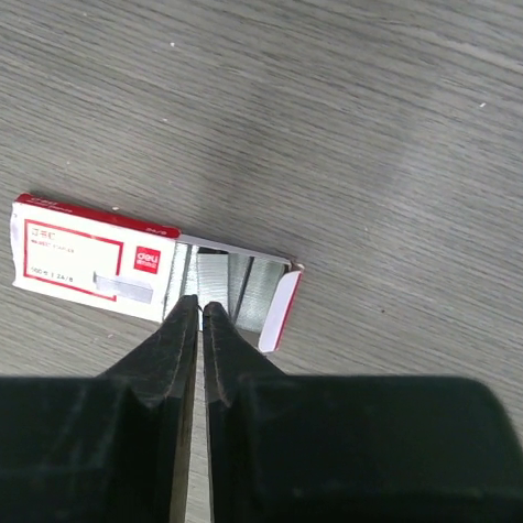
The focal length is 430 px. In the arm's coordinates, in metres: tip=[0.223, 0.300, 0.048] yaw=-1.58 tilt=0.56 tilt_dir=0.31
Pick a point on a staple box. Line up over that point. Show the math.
Staple box: pixel (74, 260)
Going straight down, the gripper lands at: (210, 284)
Gap right in the image ≈ -0.057 m
Gap up in the image ≈ 0.007 m
Image right, in the arm's axes = (cos(yaw), sin(yaw)) = (cos(-1.58), sin(-1.58)) = (-0.009, -1.000)
Image up, in the arm's axes = (-sin(yaw), cos(yaw)) = (1.000, -0.009)
Move = gap right * image right + gap up * image up = -0.057 * (-0.009, -1.000) + 0.007 * (1.000, -0.009) = (0.008, 0.057) m
New position = tip + move = (0.223, 0.300) + (0.008, 0.057) = (0.231, 0.357) m
Length of the move = sqrt(0.008^2 + 0.057^2) = 0.058 m
Lined up already (within 0.02 m)? 0.058 >= 0.02, so no
